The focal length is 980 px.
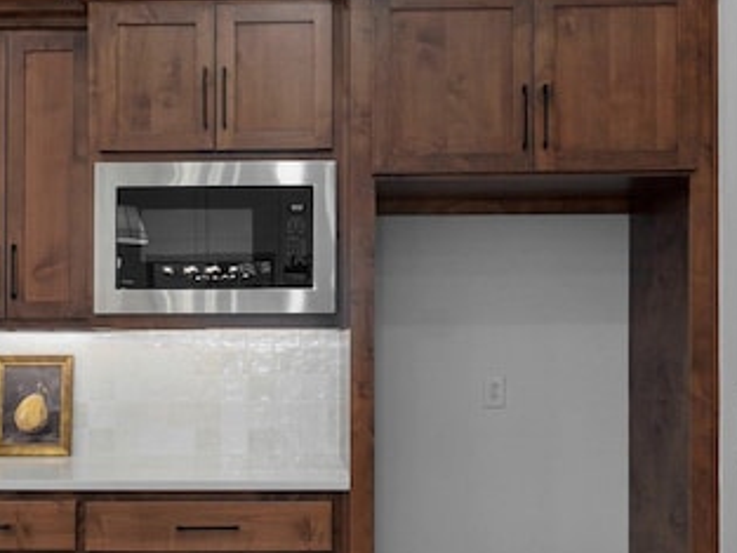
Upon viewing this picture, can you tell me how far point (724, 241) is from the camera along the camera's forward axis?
3075 millimetres

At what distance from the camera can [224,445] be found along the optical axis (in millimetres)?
3618

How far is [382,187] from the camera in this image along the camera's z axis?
3.49m

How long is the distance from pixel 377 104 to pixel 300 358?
103cm

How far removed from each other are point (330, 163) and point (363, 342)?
0.63m

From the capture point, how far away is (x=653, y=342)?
3504mm

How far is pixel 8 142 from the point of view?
3.35m

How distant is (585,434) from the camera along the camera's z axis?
3748mm

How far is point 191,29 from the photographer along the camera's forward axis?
3.25 meters

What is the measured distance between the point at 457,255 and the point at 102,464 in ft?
4.99

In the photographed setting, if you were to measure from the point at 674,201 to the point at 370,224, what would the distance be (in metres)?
1.01

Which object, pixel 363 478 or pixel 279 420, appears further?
pixel 279 420

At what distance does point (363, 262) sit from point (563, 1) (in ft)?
3.37

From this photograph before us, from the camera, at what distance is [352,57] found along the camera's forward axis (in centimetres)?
314

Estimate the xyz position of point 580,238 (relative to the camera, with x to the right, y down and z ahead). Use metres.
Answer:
(0.78, -0.13, 3.78)

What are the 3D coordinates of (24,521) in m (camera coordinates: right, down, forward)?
(-1.07, 0.76, 2.93)

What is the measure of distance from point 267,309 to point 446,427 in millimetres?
919

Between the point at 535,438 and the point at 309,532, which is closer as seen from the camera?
the point at 309,532

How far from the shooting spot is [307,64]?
3287mm

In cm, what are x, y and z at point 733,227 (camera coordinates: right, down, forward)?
(107, -14, 301)

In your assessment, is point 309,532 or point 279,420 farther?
point 279,420
